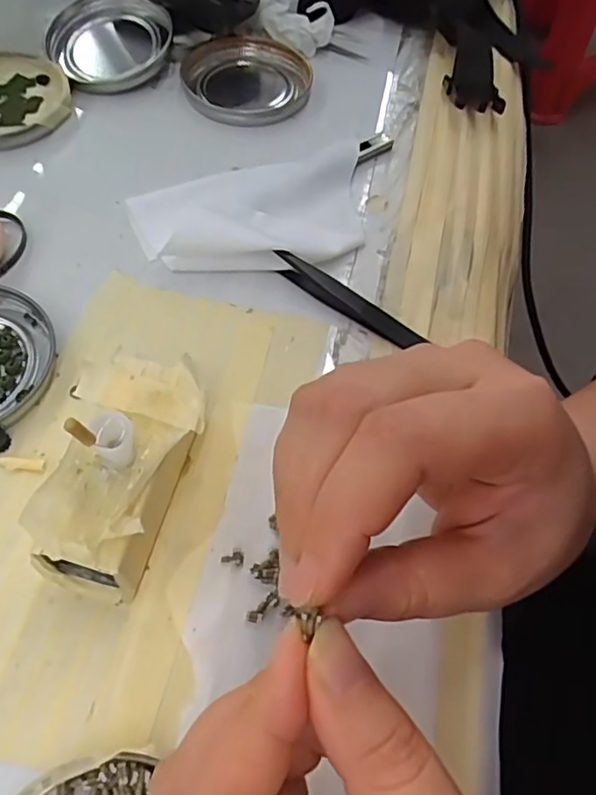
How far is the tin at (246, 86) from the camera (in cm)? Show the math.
Opposite edges: (180, 79), (313, 79)
Physical size ≈ 8.3 cm
Size in pixels = 313 − 180 = 133 px
Focal length ≈ 610 px
Distance from the camera = focal length × physical size ÷ size in pixels = 610 × 8.3 ÷ 133 = 38.1 cm
